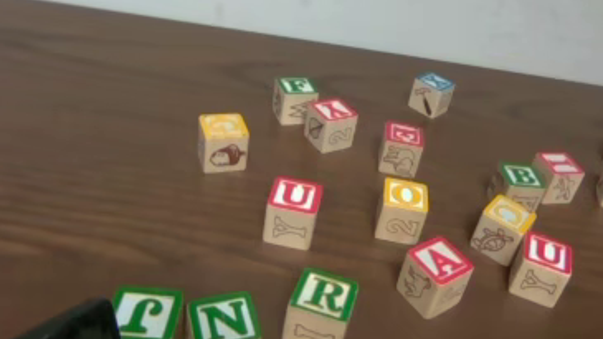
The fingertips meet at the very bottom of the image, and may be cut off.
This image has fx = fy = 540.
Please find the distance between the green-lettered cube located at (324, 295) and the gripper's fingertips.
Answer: ~18.3 centimeters
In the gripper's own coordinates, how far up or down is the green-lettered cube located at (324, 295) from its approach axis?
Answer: down: 11.7 centimeters
